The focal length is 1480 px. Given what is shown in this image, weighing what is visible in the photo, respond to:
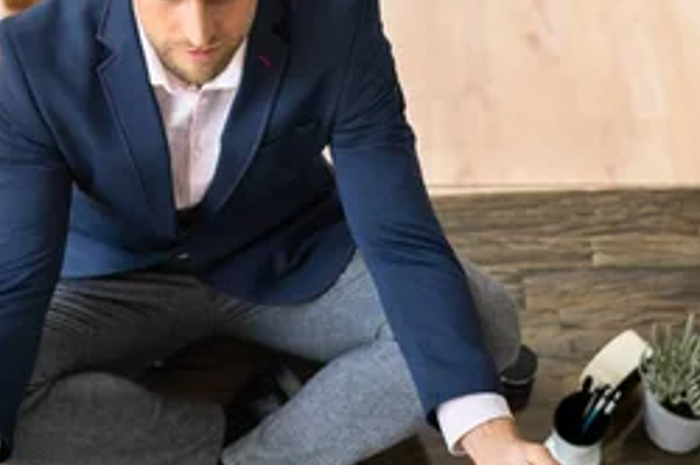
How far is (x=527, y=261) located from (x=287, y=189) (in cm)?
40

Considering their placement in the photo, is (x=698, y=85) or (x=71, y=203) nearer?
(x=71, y=203)

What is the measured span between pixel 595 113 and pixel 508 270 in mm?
1023

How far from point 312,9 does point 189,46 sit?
0.26 metres

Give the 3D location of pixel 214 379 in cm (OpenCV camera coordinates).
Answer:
(-18, 20, 199)

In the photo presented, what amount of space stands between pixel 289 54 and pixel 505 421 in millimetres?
495

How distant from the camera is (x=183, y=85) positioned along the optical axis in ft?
5.68

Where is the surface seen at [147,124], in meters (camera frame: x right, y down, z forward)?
(-0.24, -0.13, 1.74)

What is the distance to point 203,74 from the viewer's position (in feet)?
5.41

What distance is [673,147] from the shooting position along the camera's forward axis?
3.01m

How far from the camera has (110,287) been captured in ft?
6.26

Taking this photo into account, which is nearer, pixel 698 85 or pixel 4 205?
pixel 4 205

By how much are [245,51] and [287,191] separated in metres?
0.23

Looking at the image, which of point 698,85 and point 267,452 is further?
point 698,85

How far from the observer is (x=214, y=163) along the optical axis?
181cm

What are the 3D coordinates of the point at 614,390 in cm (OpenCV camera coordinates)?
(32, 19, 184)

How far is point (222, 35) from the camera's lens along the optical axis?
1562 mm

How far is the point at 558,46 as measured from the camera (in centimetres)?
313

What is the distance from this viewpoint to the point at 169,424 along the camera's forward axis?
5.97ft

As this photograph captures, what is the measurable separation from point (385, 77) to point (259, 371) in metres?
0.44

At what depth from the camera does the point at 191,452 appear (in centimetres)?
182
